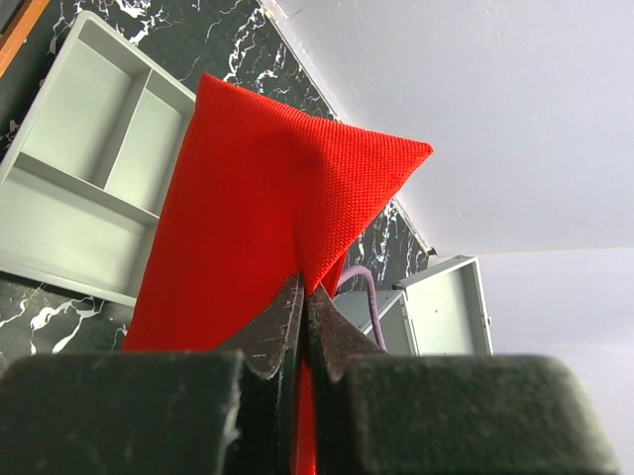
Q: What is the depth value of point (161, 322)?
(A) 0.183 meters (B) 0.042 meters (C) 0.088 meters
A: A
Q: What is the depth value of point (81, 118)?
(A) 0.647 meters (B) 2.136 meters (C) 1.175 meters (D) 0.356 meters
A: D
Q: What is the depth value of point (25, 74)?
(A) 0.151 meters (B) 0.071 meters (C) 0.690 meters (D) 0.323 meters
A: D
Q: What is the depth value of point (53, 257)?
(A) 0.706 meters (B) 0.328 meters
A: B
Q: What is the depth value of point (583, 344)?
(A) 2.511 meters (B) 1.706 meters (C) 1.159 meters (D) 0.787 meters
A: D
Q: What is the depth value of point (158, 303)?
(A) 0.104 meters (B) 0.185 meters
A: B
